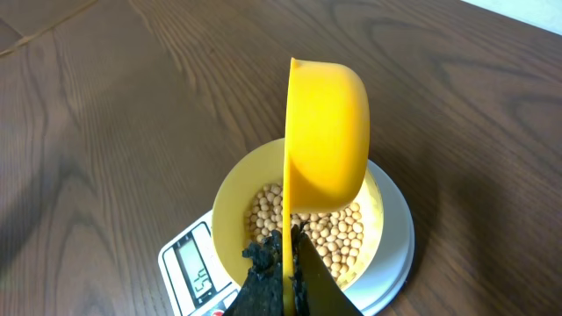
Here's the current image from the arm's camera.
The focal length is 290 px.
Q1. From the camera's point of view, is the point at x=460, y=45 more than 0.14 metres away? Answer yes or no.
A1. Yes.

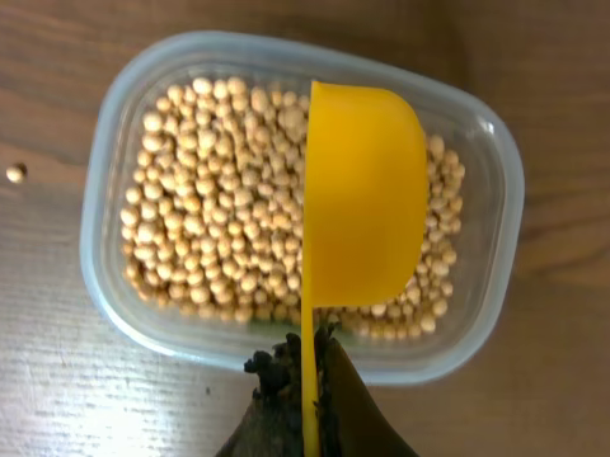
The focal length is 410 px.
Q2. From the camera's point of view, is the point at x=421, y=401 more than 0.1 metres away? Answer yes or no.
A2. Yes.

